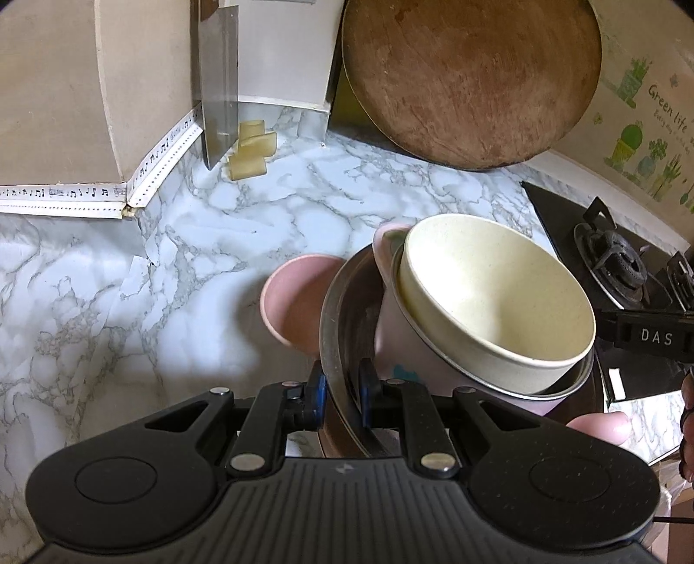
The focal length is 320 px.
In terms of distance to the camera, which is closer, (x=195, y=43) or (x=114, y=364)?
(x=114, y=364)

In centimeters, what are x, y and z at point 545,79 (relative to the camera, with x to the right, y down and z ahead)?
(28.3, -29.3, 31.7)

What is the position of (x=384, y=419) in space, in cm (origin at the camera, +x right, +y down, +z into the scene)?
(1.3, 4.1, 9.5)

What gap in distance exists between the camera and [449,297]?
0.595ft

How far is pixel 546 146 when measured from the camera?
414 mm

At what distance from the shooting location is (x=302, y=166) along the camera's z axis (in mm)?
389

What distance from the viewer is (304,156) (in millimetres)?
403

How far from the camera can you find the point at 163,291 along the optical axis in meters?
0.247

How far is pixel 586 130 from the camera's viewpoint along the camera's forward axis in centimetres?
47.6

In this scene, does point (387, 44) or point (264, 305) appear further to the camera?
point (387, 44)

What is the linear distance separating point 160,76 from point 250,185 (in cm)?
16.6

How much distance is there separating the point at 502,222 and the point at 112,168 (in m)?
0.459

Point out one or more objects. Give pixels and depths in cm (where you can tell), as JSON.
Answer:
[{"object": "steel bowl", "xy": [334, 313], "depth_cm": 15.0}, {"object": "lilac bowl", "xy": [390, 342], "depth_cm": 14.1}, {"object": "wall sticker", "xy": [651, 126]}, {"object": "stove", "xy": [615, 264], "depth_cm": 37.1}, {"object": "pink bowl", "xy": [295, 299], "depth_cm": 20.9}, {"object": "cleaver", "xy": [218, 87], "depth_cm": 30.2}]

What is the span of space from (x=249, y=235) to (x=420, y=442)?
275 mm

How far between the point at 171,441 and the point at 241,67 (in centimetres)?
43.6

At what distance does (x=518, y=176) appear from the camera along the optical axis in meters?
0.525

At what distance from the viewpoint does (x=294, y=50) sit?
325 millimetres

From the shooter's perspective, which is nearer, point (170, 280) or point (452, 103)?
point (170, 280)
